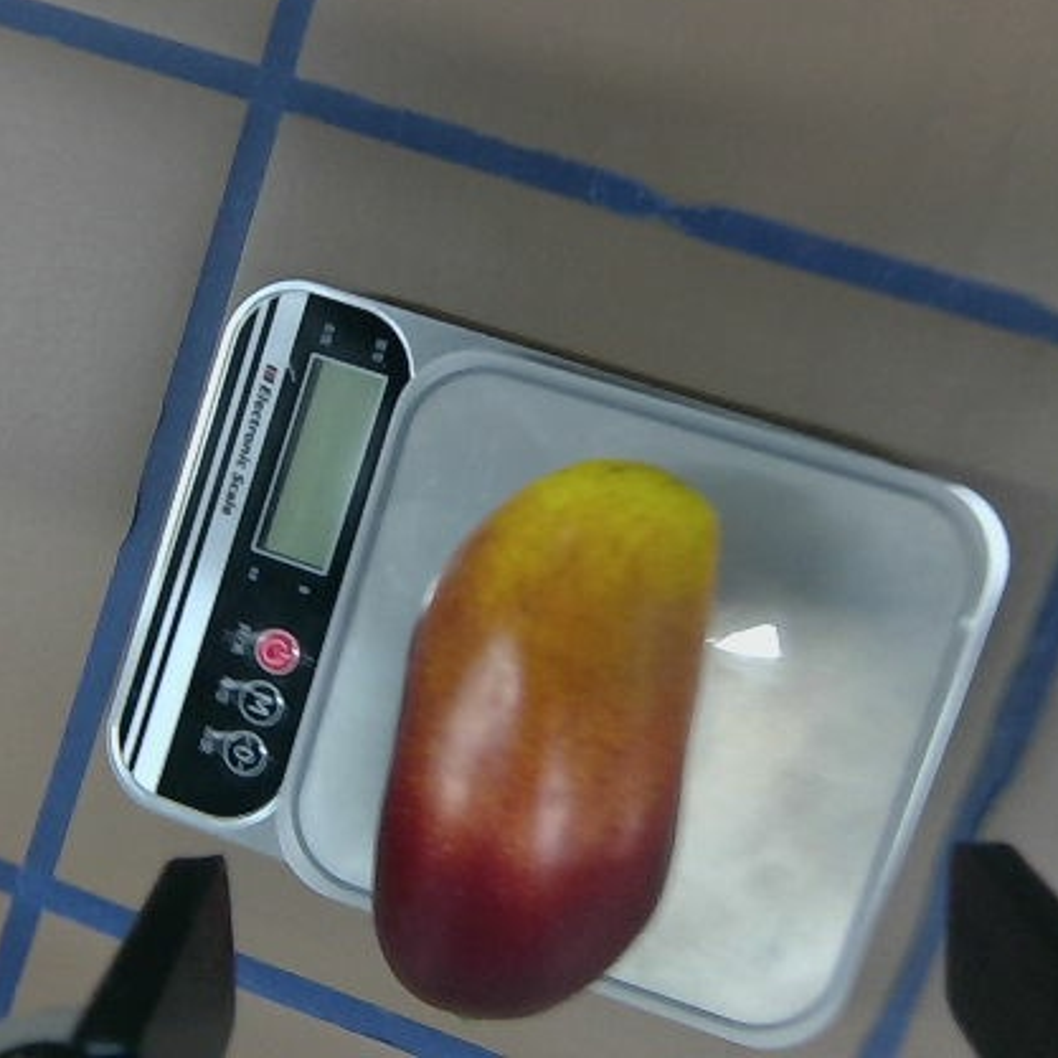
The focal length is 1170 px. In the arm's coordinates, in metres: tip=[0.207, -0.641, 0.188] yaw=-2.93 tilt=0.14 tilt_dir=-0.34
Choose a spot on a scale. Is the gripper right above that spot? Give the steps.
Scale: at (853, 627)
Where the gripper would land: (609, 635)
Gap right in the image ≈ 0.065 m
Gap up in the image ≈ 0.006 m
Image right, in the arm's axes = (cos(yaw), sin(yaw)) = (cos(-2.93), sin(-2.93)) = (-0.978, -0.210)
Image up, in the arm's axes = (-sin(yaw), cos(yaw)) = (0.210, -0.978)
Move = gap right × image right + gap up × image up = 0.065 × (-0.978, -0.210) + 0.006 × (0.210, -0.978) = (-0.062, -0.020) m
Target = tip + move = (0.207, -0.641) + (-0.062, -0.020) = (0.145, -0.661) m
Distance to move = √((-0.062)² + (-0.020)²) = 0.065 m
Lined up (within 0.02 m)? 0.065 ≥ 0.02, so no
